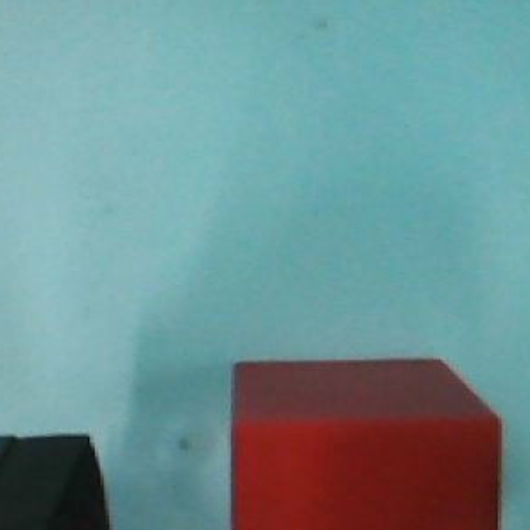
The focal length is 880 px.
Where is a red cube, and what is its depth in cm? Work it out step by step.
Pixel: (367, 459)
Edges: (233, 523), (498, 523)
Size in pixels = 498 - 233 = 265 px
True size: about 3.5 cm
Depth = focal length * true size / size in pixels = 880 * 3.5 / 265 = 11.6 cm
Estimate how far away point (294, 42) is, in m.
0.141
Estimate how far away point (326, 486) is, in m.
0.114
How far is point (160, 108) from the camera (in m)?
0.140
